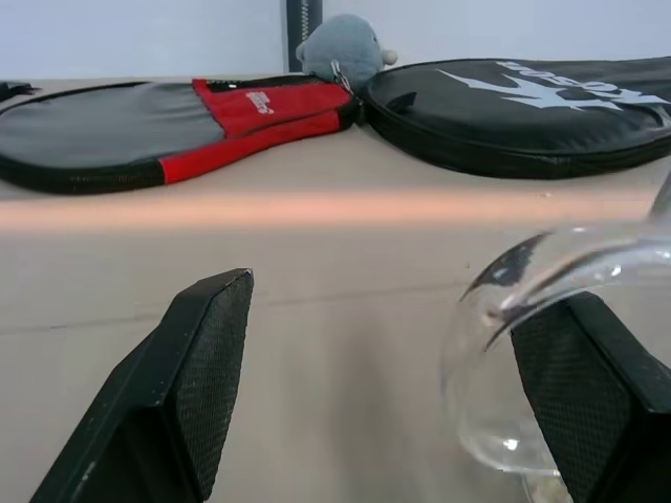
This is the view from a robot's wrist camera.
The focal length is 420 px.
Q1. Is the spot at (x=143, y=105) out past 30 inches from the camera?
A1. Nope

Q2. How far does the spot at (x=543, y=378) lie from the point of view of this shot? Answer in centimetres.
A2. The depth is 8.0 centimetres.

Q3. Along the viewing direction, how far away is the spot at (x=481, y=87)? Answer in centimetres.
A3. I'd say 36.7 centimetres.

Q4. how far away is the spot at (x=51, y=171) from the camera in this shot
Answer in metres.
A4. That's 0.246 metres.

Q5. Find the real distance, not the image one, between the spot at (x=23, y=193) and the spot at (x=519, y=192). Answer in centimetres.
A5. Approximately 31.6 centimetres.

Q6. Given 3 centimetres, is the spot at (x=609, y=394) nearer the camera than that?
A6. Nope

